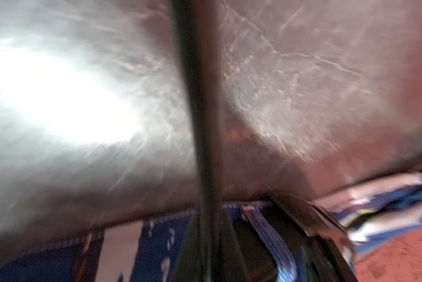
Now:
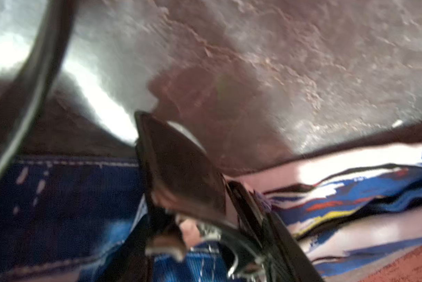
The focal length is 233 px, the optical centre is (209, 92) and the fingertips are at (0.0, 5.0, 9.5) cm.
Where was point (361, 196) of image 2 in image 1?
[383, 201]
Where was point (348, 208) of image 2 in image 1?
[375, 208]
